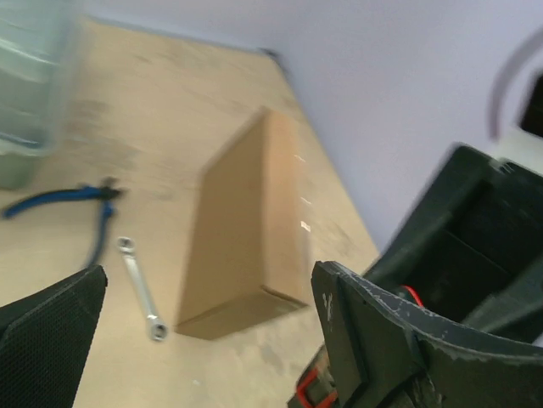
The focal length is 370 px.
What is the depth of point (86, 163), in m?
0.505
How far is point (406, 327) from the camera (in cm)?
8.4
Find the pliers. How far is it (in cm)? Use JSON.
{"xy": [104, 193], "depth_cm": 47.9}
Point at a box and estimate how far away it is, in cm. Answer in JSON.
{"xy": [247, 280], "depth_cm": 36.9}
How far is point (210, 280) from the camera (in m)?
0.437
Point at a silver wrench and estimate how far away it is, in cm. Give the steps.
Location: (126, 246)
Opposite edges: (124, 236), (161, 341)
Size in the image = sqrt((161 - 124)^2 + (341 - 236)^2) = 111 px
Actual size: about 14.3 cm
Depth = focal length * actual size / size in the image = 370 * 14.3 / 111 = 47.7 cm
